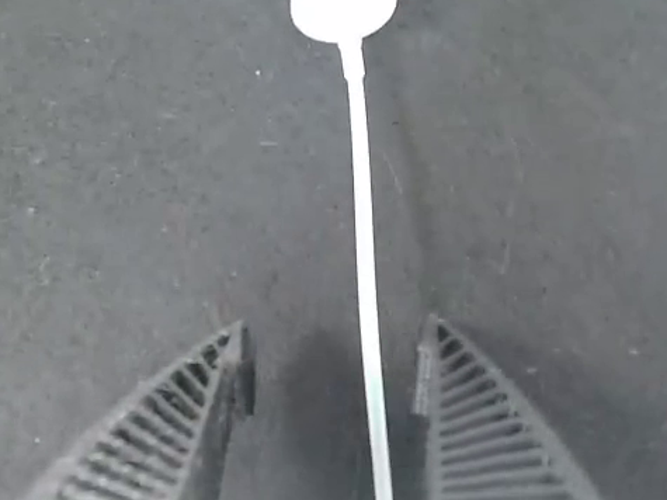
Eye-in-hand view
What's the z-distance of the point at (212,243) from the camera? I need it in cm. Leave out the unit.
14.1
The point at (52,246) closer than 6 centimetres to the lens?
no
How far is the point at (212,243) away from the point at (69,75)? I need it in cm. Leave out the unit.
5.7
